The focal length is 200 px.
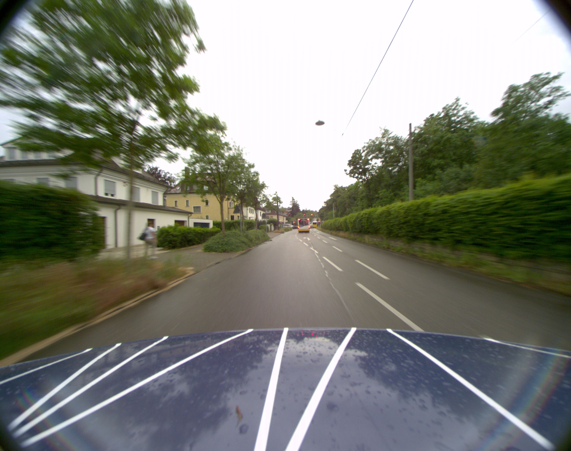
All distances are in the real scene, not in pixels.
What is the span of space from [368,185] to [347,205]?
11.3m

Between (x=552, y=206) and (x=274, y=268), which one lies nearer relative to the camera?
(x=552, y=206)

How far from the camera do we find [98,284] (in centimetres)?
452

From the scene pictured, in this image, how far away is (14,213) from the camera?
5.38 m

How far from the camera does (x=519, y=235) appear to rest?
5361 millimetres

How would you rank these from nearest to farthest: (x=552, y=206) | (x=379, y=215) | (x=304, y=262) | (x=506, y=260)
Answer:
1. (x=552, y=206)
2. (x=506, y=260)
3. (x=304, y=262)
4. (x=379, y=215)

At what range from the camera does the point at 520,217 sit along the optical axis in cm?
534

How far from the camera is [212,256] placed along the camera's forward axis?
36.4 ft

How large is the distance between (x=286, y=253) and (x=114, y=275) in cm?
860

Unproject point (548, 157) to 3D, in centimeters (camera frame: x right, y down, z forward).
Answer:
(1444, -388, 1105)

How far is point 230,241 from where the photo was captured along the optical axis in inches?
501

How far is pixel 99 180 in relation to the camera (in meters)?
15.5

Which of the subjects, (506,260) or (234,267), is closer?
(506,260)

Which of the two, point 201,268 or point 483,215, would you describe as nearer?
point 483,215

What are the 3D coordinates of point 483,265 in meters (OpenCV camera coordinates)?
(6.43, 1.24, 6.56)

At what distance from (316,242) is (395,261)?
30.9 feet

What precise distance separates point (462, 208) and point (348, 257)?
193 inches

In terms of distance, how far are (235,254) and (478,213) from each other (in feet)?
36.1

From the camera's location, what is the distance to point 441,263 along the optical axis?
8058mm

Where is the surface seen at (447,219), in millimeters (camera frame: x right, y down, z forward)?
(6046, -309, 7522)

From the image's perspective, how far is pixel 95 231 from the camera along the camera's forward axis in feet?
24.5

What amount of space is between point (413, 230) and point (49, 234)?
14183 millimetres

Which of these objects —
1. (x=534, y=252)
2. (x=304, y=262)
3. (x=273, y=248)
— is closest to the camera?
(x=534, y=252)
